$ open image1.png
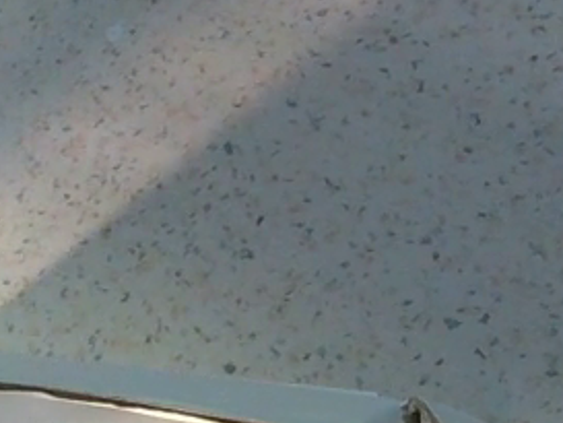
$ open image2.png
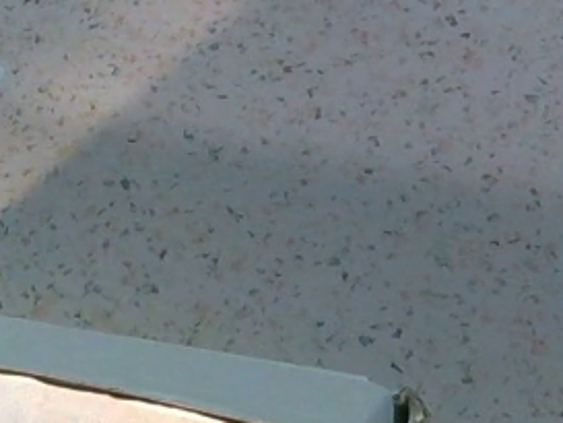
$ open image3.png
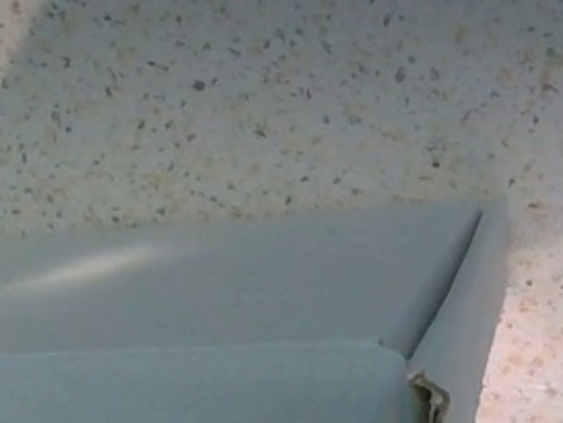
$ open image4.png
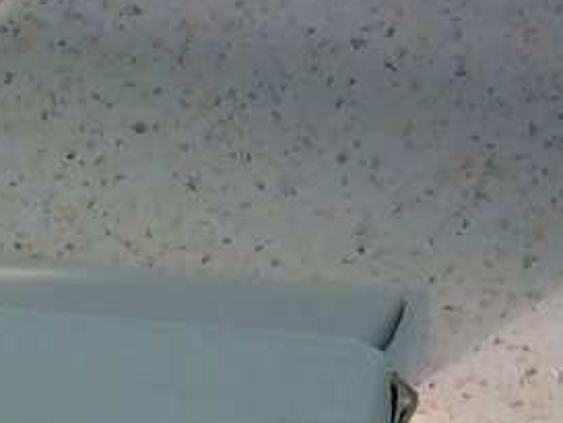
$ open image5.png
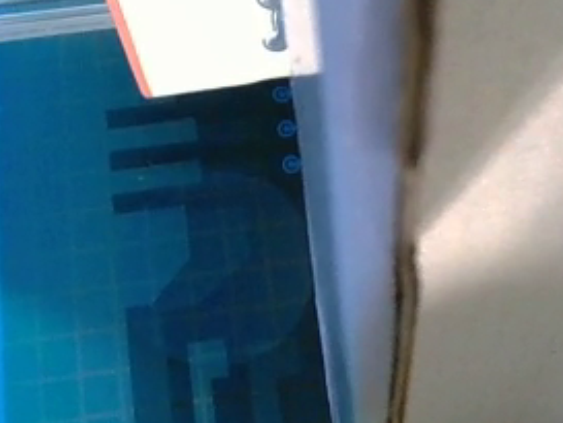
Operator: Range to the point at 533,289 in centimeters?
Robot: roughly 9.6 cm
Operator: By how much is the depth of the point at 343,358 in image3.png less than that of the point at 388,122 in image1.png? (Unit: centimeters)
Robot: 16.1 cm
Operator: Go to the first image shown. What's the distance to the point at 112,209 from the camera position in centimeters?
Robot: roughly 28.9 cm
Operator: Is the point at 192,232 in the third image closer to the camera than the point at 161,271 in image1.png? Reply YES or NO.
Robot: YES
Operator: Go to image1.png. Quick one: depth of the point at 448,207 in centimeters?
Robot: roughly 24.7 cm
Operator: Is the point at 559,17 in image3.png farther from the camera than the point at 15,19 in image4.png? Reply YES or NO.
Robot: NO
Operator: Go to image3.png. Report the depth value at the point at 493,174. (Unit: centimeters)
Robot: roughly 22.7 cm
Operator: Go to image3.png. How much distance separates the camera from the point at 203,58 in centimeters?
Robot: roughly 25.0 cm
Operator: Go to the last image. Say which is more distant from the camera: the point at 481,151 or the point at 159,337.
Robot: the point at 159,337
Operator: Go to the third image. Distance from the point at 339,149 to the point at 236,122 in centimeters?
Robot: roughly 3.3 cm
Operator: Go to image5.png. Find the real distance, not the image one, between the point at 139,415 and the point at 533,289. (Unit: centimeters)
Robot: roughly 66.7 cm
